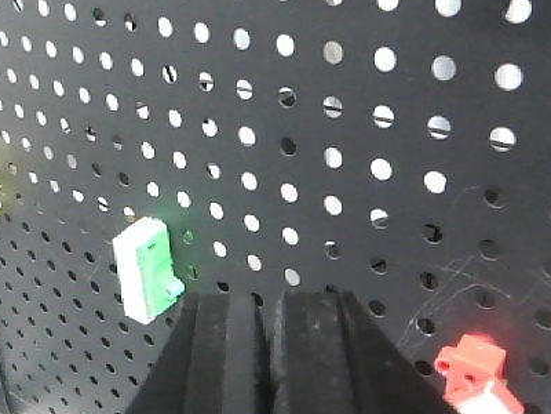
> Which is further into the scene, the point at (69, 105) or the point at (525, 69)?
point at (69, 105)
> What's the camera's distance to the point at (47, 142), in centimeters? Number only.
29.6
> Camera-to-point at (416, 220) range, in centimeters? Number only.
19.9
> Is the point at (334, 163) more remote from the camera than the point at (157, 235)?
nope
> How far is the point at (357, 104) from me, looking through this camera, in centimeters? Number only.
19.4
